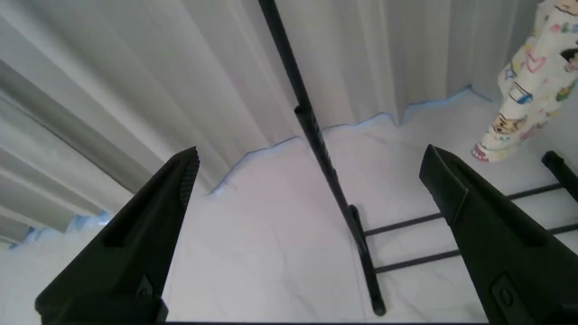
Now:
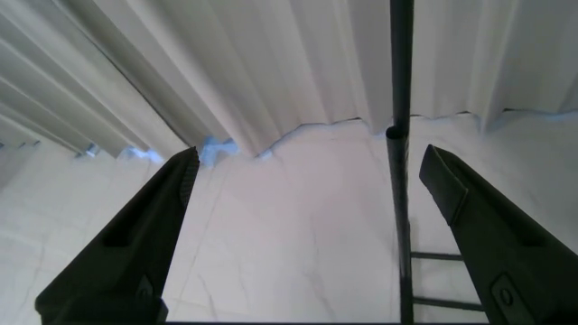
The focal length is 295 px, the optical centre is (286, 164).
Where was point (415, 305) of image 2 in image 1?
[378, 274]
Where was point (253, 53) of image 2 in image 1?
[188, 95]
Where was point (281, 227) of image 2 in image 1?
[247, 246]
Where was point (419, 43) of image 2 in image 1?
[324, 62]
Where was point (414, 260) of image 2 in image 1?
[367, 238]
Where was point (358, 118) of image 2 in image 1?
[295, 136]
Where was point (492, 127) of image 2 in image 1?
[404, 119]
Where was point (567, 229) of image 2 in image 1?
hidden
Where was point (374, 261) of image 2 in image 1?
[336, 250]
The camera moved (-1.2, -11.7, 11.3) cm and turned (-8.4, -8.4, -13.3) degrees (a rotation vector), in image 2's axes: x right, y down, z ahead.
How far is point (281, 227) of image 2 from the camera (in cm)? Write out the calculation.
In image 1: (247, 246)
Lens distortion: small
Without the rotation = (247, 246) rotated by (8.4, 8.4, 13.3) degrees = (278, 195)
Shift in y = 195 − 227 = -32 px
Pixels from centre = 195 − 164 = 31 px
Depth = (focal length × move down − pixels from centre × move ahead) ÷ shift = (295 × (-11.7) − 31 × 11.3) ÷ (-32) = (-3451.5 − 350.3) ÷ (-32) = -3801.8 ÷ (-32) = 118.8 cm
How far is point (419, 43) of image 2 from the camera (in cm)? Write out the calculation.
In image 1: (324, 62)
Lens distortion: small
Without the rotation = (324, 62) rotated by (8.4, 8.4, 13.3) degrees = (403, 24)
Shift in y = 24 − 43 = -19 px
Pixels from centre = 24 − 164 = -140 px
Depth = (focal length × move down − pixels from centre × move ahead) ÷ shift = (295 × (-11.7) − (-140) × 11.3) ÷ (-19) = (-3451.5 − (-1582)) ÷ (-19) = -1869.5 ÷ (-19) = 98.4 cm
